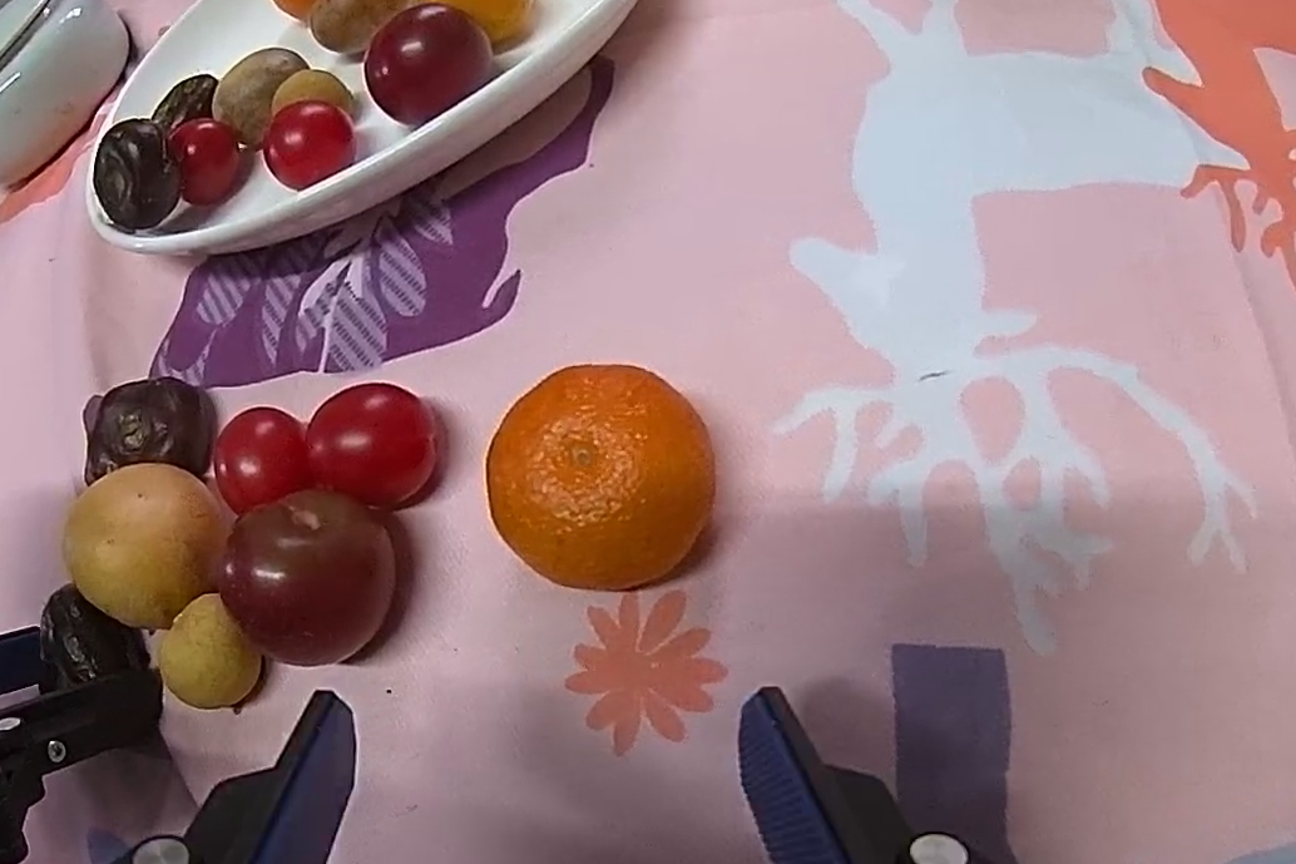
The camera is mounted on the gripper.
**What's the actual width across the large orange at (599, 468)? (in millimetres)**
44 mm

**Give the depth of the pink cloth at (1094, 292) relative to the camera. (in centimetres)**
14.2 cm

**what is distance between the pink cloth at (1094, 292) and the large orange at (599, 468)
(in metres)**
0.125 m

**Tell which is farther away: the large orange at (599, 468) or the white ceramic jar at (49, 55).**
the white ceramic jar

